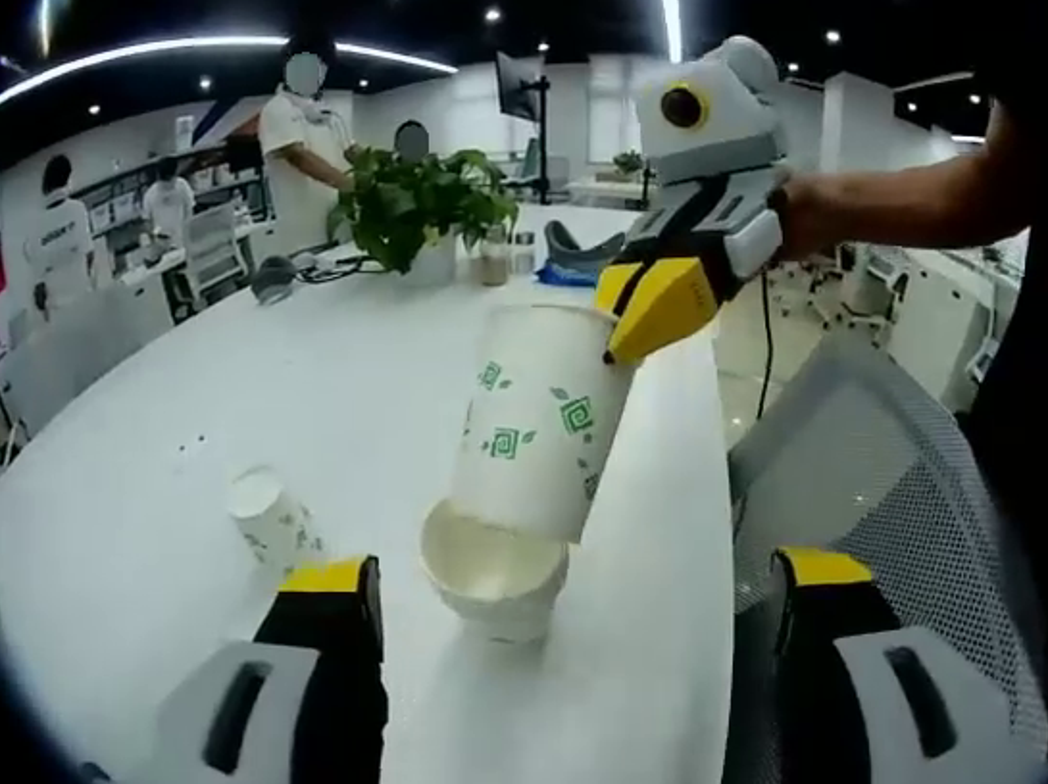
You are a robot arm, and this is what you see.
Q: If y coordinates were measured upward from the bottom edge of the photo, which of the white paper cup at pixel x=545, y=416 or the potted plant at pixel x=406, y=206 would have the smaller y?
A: the white paper cup
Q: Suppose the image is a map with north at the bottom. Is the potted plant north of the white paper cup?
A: no
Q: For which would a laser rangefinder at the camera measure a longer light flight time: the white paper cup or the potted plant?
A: the potted plant
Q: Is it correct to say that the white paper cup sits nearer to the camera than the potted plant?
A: yes
